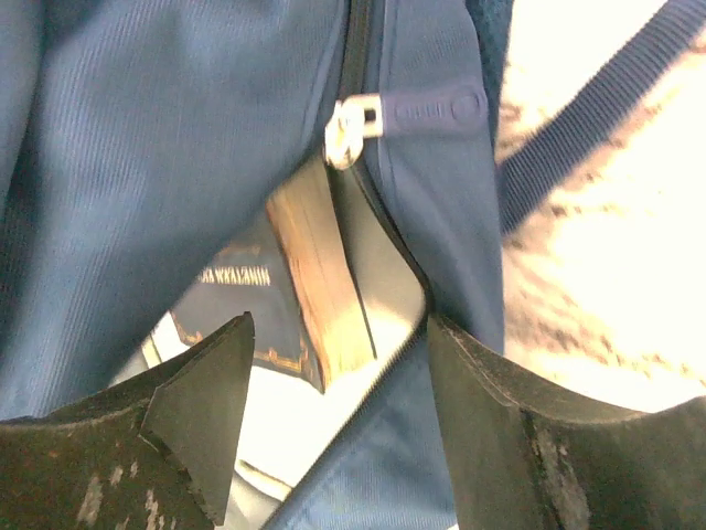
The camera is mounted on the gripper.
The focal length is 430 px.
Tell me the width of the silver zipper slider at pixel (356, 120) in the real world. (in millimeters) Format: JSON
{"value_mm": 19}
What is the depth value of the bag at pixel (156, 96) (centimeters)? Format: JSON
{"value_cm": 11.6}
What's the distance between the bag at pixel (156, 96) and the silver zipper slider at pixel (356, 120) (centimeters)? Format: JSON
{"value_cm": 5.7}
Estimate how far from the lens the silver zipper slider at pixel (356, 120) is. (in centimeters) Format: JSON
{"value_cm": 13.3}
